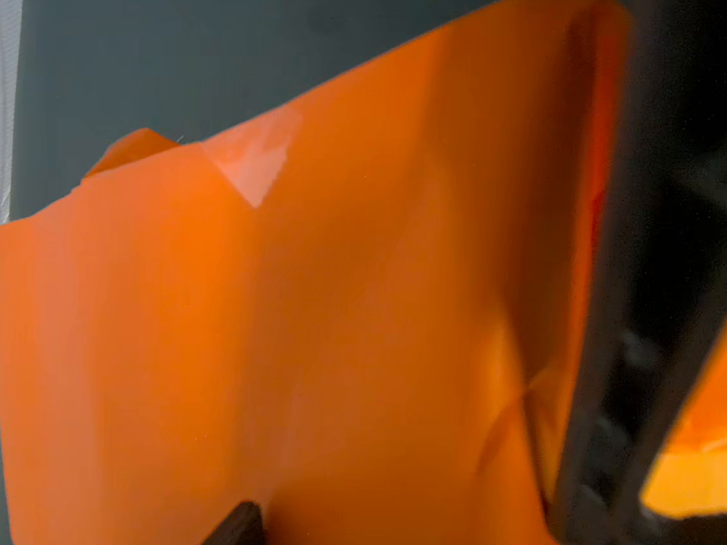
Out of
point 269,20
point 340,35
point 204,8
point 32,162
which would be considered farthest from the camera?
point 32,162

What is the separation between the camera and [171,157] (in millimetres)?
113

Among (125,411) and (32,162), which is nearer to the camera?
(125,411)

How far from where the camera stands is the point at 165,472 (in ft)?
0.391

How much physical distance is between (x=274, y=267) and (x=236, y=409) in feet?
0.107

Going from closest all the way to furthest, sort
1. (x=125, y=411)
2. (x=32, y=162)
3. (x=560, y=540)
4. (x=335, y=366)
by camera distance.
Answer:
(x=560, y=540) → (x=335, y=366) → (x=125, y=411) → (x=32, y=162)

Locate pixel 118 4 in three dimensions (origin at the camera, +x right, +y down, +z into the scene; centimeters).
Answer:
(-13.7, -14.2, 27.1)

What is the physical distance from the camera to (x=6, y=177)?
372 millimetres

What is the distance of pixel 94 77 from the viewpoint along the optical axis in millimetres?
290

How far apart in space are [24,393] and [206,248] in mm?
111

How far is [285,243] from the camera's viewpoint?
0.093m

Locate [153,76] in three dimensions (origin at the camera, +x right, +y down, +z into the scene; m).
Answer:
(-0.111, -0.099, 0.254)

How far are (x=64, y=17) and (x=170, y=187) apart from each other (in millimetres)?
276

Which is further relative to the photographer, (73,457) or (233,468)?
(73,457)

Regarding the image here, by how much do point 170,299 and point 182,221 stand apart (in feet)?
0.062

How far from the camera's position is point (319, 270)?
8.8cm

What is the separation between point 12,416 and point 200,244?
124mm

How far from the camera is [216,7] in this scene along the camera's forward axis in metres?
0.221

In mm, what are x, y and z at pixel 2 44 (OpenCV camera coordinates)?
(-256, -153, 353)

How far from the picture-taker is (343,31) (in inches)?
6.93

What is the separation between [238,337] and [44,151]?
1.027ft

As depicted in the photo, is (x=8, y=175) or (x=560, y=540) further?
(x=8, y=175)

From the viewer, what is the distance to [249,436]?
100mm
